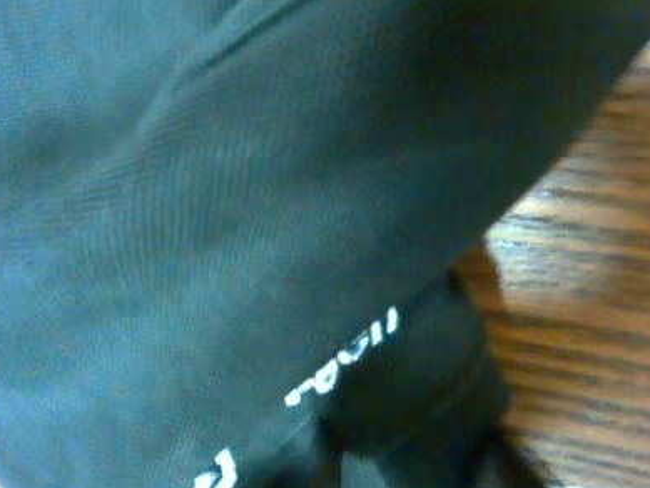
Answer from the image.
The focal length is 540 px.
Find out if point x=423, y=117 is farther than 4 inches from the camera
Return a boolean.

False

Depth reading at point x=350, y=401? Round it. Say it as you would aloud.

Three inches.

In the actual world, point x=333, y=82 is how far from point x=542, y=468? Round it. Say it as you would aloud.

Three inches.

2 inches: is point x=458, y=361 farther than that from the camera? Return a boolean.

True

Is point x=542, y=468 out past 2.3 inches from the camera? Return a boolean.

True

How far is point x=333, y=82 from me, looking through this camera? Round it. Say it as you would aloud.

Three inches.

